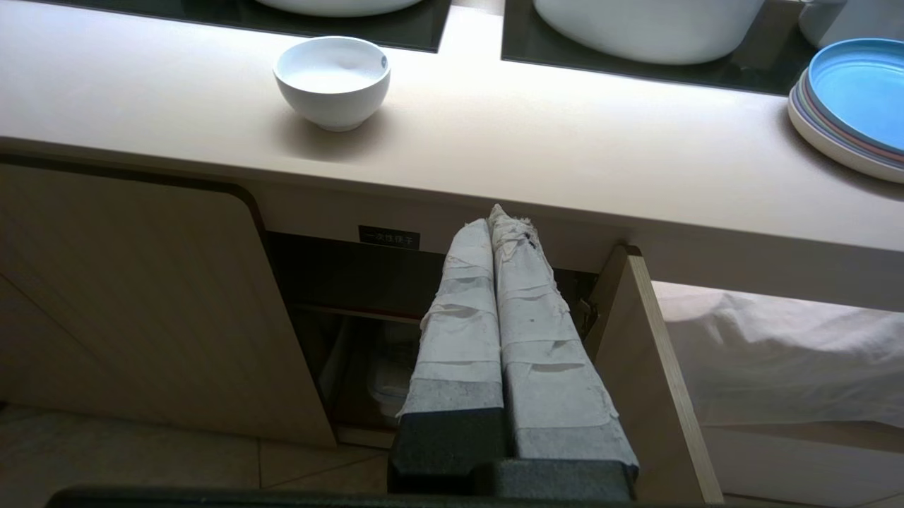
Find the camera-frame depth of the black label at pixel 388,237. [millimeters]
Around 494 millimeters
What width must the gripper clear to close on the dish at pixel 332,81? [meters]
Around 0.105 meters
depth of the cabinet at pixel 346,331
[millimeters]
Around 1086 millimeters
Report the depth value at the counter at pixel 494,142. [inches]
Around 19.0 inches
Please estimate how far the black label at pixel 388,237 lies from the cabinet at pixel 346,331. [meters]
Around 0.653 meters
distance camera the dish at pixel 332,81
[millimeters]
Around 496 millimeters
